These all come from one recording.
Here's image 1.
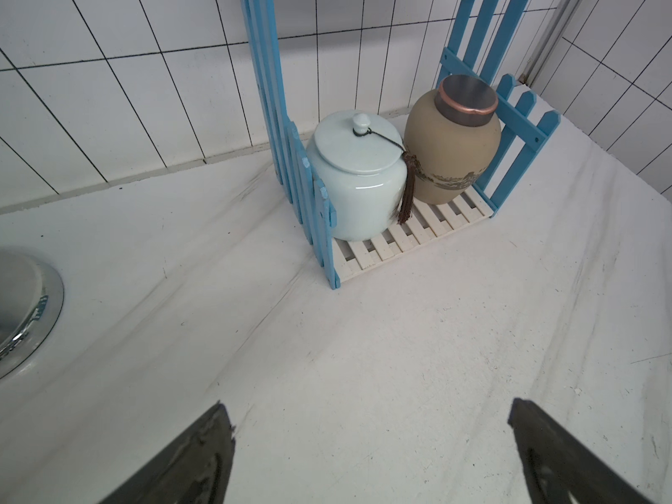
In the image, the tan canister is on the right.
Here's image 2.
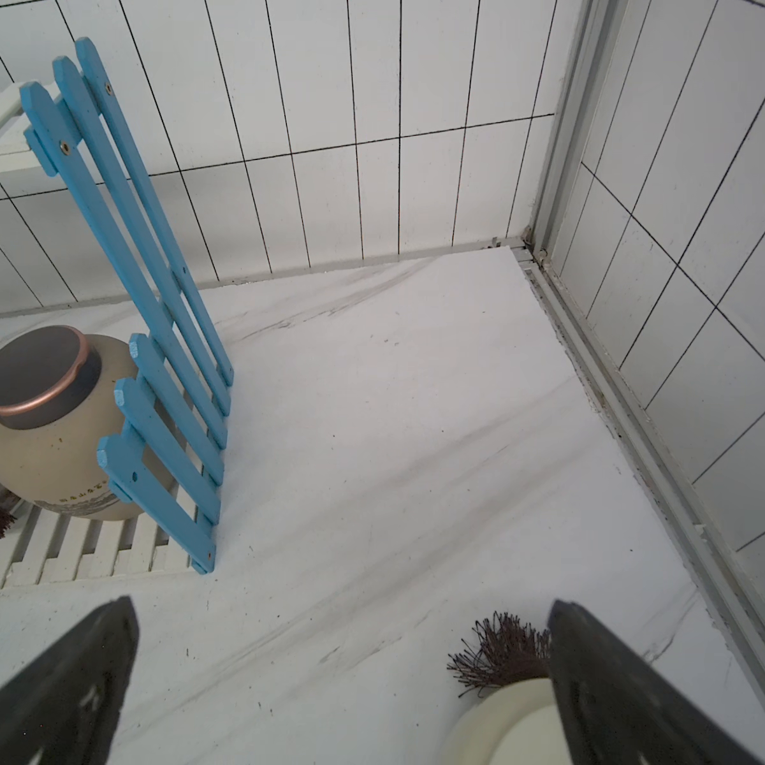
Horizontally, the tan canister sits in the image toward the left.
